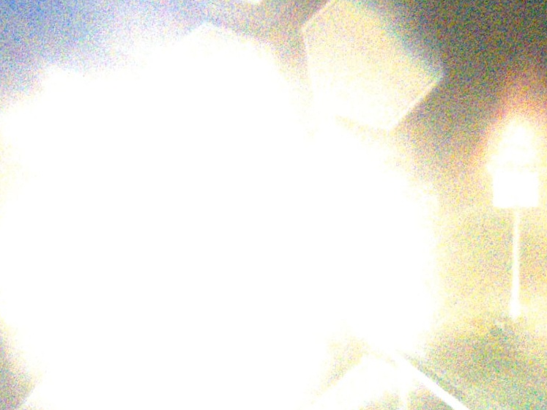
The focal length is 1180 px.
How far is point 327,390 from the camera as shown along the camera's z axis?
1948 inches

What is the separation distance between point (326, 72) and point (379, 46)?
248 centimetres

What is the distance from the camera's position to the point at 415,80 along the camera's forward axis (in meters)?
34.0

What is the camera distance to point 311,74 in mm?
53738

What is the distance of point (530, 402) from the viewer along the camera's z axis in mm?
10785

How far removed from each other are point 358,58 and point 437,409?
37.9m

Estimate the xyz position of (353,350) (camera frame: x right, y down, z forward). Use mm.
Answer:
(3367, 5830, 49708)

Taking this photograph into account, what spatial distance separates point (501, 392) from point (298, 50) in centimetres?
3969

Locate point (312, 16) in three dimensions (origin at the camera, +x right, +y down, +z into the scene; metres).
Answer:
(1.75, -8.02, 52.82)

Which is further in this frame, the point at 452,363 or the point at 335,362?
the point at 335,362

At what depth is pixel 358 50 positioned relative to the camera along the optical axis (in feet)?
158

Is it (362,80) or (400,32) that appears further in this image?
(362,80)

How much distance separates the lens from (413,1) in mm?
32013

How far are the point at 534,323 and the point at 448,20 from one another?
12404mm

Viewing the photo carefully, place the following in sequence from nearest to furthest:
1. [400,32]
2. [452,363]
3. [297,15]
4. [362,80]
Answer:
[452,363] → [400,32] → [362,80] → [297,15]

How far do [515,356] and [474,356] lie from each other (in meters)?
0.55

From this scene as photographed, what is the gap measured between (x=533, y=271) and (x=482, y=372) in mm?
5078

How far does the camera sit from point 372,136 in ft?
162

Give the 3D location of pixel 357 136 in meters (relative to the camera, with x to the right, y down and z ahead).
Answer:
(3.55, -2.74, 49.77)

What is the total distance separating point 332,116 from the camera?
49716 millimetres

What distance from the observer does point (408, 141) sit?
37.2 metres

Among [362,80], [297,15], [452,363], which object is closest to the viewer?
[452,363]
